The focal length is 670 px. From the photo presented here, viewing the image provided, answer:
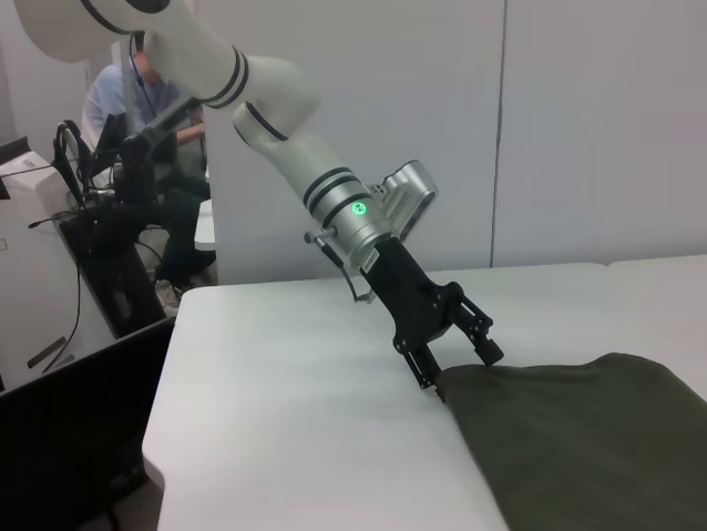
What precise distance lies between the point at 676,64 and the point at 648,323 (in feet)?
1.250

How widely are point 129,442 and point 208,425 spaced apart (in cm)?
25.3

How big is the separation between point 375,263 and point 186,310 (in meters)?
0.339

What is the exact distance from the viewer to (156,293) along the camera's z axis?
216.3 centimetres

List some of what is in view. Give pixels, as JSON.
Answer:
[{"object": "seated person", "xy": [136, 104]}]

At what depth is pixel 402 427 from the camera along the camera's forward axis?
57.6 cm

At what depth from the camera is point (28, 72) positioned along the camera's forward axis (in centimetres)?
305.4

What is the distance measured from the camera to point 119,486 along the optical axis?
786 mm

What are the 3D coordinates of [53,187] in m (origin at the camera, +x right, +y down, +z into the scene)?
(-0.819, -0.212, 1.859)

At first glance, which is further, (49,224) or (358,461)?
(49,224)

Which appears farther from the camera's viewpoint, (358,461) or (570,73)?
(570,73)

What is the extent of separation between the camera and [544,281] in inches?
36.30

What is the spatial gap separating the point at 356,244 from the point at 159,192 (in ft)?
4.118

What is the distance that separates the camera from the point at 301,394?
63.5cm

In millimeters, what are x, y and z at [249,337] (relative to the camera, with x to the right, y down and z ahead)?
(-117, 82, 761)

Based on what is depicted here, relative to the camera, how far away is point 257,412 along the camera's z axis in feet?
1.978

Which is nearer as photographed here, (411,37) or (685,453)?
(685,453)

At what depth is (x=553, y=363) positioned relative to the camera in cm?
68.1
